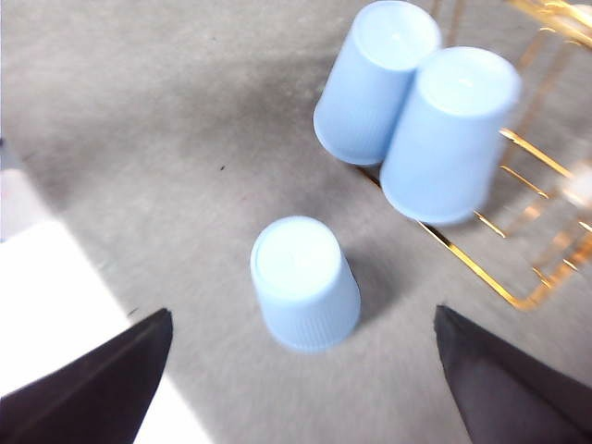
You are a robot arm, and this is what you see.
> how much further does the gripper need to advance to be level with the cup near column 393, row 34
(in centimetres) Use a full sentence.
The along-axis distance from the fingertips to the cup near column 393, row 34 works out to 18.9 centimetres.
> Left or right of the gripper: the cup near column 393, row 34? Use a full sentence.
Relative to my fingers, the cup near column 393, row 34 is on my right.
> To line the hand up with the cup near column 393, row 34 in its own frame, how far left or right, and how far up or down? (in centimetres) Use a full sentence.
In the gripper's own frame, pointing the fingers straight at the cup near column 393, row 34 calls for a shift of 5.7 centimetres right and 8.6 centimetres up.
